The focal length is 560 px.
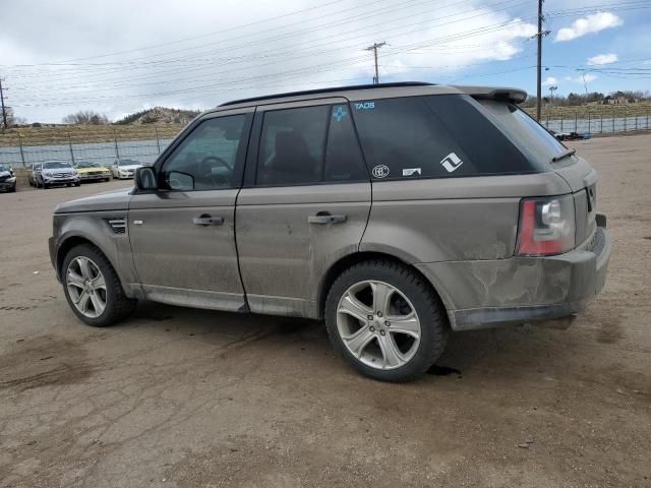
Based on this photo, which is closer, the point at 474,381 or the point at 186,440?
the point at 186,440

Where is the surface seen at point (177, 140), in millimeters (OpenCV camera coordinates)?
(-1191, -831, 4469)

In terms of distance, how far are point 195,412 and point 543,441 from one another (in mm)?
1978

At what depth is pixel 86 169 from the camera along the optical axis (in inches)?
1347

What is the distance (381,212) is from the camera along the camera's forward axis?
11.2 feet

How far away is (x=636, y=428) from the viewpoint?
2.92 m

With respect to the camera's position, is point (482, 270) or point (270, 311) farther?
point (270, 311)

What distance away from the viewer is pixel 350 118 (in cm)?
367

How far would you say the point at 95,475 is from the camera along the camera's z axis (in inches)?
110

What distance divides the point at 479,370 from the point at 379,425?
3.33 ft

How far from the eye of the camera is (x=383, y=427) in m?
3.08

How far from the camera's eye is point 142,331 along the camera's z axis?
4984 mm

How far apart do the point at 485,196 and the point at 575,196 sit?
1.80 feet

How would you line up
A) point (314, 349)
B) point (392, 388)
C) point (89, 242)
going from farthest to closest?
point (89, 242) → point (314, 349) → point (392, 388)

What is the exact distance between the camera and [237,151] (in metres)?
4.14

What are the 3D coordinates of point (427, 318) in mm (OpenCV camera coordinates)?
(617, 451, 3354)

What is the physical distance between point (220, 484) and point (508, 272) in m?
1.89

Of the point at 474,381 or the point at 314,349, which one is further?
the point at 314,349

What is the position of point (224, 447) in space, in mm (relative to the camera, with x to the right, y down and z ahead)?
(-541, 1091, 2971)

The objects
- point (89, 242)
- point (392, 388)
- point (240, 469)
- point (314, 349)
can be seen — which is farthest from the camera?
point (89, 242)

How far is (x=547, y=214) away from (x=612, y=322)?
197 centimetres

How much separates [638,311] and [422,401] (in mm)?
2452

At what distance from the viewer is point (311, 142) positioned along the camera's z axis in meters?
3.83
